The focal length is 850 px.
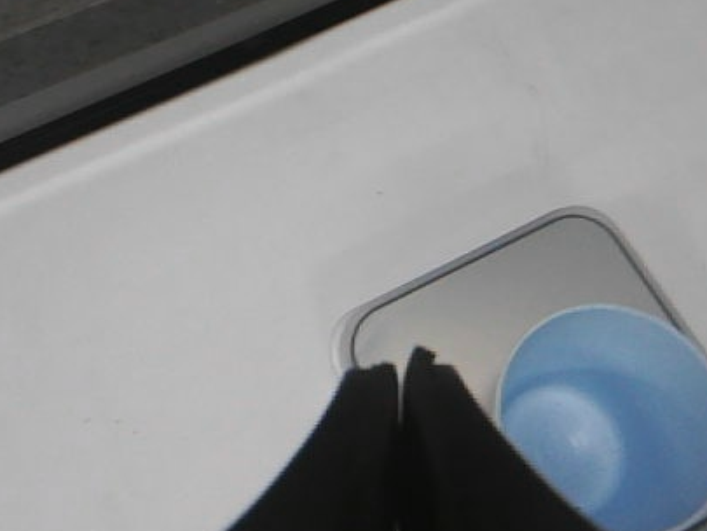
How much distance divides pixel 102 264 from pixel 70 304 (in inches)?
0.91

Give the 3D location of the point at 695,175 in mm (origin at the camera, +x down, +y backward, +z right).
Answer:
(-46, -433, 177)

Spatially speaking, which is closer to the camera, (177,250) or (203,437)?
(203,437)

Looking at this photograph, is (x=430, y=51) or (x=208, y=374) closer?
(x=208, y=374)

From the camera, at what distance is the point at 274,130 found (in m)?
0.44

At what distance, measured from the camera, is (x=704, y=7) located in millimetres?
470

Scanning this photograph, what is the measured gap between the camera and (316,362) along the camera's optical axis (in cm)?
39.9

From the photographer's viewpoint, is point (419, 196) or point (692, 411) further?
point (419, 196)

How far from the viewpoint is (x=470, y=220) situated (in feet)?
1.39

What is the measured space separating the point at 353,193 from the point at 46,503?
0.20 m

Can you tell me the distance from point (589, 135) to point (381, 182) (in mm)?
113

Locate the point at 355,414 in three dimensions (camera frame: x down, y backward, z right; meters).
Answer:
(0.018, -0.107, 0.000)

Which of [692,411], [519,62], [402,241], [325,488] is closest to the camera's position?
[325,488]

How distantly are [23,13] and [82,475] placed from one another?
0.20m

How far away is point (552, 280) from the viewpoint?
37.6cm

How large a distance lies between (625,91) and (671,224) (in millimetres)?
79

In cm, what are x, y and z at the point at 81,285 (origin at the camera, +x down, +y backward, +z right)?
(0.9, -41.3, -12.8)

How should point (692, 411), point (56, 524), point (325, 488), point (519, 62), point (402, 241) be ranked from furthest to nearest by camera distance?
point (519, 62), point (402, 241), point (56, 524), point (692, 411), point (325, 488)

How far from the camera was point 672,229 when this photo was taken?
422 millimetres

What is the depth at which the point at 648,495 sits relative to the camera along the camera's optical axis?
328 mm

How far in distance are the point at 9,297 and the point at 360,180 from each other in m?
0.17

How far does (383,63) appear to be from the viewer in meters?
0.46

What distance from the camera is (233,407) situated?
39.2 centimetres
